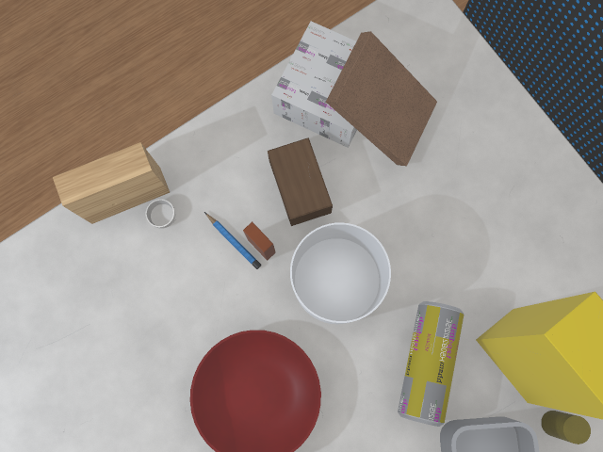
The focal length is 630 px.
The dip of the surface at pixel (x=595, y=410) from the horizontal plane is 90°.
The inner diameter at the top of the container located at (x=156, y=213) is 3.3 cm.
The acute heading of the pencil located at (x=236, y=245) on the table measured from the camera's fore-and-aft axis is 44°.
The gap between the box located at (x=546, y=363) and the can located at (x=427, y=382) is 2.6 cm.
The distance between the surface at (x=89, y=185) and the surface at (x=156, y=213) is 11.0 cm.
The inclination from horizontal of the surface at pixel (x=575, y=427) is 0°.
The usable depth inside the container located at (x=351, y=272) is 7.7 cm.
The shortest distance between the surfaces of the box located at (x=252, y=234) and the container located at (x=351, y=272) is 2.7 cm.
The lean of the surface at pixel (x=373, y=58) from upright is 48°.
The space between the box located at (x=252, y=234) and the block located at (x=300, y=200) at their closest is 3.6 cm.
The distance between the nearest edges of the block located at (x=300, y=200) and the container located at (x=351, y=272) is 2.7 cm.
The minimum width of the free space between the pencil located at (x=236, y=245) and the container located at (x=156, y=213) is 3.5 cm.
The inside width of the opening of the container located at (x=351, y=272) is 10.8 cm.
